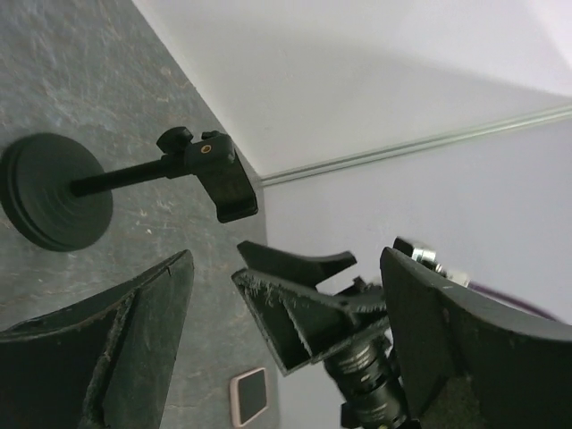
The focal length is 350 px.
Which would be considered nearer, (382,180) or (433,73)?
(433,73)

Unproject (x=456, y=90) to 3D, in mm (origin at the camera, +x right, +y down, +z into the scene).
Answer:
(394, -298, 828)

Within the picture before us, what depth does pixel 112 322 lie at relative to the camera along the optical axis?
0.272 feet

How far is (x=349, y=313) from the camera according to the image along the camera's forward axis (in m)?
0.25

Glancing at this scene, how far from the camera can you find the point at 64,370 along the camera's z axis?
0.07 meters

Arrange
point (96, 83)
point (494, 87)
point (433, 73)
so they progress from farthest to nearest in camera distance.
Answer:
1. point (494, 87)
2. point (433, 73)
3. point (96, 83)

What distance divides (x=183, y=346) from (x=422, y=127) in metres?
0.80

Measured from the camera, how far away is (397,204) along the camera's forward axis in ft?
3.14

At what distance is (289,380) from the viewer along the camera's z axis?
841 millimetres

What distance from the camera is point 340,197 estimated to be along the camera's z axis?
1009 millimetres

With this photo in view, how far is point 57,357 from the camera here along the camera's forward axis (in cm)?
6.4

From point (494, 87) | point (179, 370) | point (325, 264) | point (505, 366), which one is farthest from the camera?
point (494, 87)

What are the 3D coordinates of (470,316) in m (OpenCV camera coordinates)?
(0.041, 0.023, 0.080)

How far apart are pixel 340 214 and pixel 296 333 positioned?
75.0 centimetres

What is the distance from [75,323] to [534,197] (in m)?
1.02

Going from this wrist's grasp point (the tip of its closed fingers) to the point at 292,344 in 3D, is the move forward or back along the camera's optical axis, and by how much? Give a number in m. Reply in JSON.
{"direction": "forward", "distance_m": 0.108}

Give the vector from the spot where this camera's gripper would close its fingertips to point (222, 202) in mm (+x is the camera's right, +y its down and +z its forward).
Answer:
(-56, -30, 142)

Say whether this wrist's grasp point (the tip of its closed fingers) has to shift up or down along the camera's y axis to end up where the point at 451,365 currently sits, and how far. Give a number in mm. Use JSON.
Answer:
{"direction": "down", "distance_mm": 18}

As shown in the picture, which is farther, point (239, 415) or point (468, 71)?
point (468, 71)

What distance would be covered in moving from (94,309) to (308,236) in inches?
35.66

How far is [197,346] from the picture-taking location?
0.51 m

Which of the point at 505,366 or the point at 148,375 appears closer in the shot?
the point at 505,366

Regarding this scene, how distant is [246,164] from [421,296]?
2.857 ft

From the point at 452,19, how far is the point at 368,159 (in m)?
0.43

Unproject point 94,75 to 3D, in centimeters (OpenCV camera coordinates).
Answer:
(-23.5, -16.7, 41.4)

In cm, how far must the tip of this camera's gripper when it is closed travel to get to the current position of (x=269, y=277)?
11.4

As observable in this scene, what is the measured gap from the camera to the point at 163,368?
0.12 m
